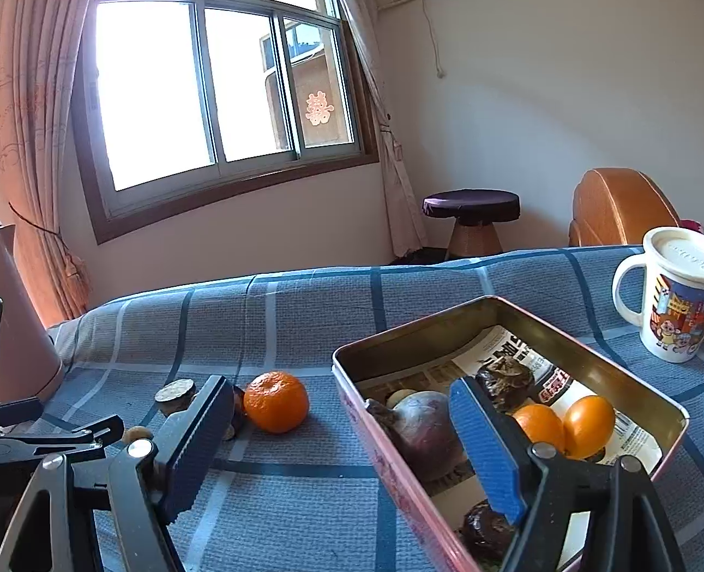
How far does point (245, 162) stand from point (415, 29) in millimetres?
1713

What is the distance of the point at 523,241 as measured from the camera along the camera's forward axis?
220.2cm

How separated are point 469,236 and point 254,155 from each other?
1.28m

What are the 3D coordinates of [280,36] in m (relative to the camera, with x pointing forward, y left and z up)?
(1.444, 0.382, 1.385)

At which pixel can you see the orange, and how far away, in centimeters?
(277, 401), 21.3 centimeters

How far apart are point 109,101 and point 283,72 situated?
965mm

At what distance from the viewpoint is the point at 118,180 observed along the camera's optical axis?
98.3cm

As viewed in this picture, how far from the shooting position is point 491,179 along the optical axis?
2158mm

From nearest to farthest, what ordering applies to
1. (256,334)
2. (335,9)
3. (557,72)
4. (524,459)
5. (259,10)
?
1. (524,459)
2. (256,334)
3. (259,10)
4. (557,72)
5. (335,9)

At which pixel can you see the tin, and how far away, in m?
[513,311], 0.251 m

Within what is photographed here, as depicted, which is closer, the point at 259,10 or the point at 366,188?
the point at 259,10

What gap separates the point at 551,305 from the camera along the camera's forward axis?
27.7cm

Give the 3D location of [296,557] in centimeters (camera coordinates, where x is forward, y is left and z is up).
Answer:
(13.0, 2.7, -14.1)

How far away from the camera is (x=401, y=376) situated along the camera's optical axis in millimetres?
260

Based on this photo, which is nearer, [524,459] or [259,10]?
[524,459]

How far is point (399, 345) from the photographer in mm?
254

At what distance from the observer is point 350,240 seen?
2.05 meters

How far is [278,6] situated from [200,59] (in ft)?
2.23

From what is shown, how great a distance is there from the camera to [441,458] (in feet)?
0.48
